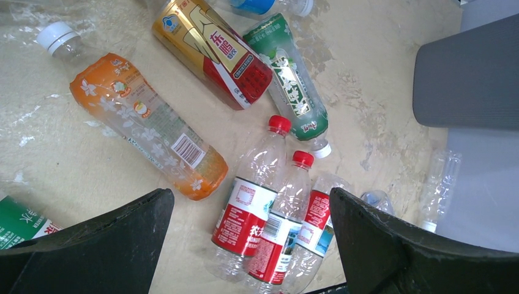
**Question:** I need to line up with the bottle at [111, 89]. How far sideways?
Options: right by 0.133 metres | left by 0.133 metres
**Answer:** left by 0.133 metres

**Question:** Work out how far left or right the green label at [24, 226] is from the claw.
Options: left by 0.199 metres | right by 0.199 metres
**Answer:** left by 0.199 metres

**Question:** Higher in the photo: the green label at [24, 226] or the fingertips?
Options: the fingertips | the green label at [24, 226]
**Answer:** the fingertips

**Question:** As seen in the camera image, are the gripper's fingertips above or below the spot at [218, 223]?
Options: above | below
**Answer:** above

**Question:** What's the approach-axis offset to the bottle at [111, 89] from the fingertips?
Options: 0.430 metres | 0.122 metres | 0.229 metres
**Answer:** 0.122 metres

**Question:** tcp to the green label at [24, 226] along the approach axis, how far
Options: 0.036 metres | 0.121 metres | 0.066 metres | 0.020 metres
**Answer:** 0.020 metres

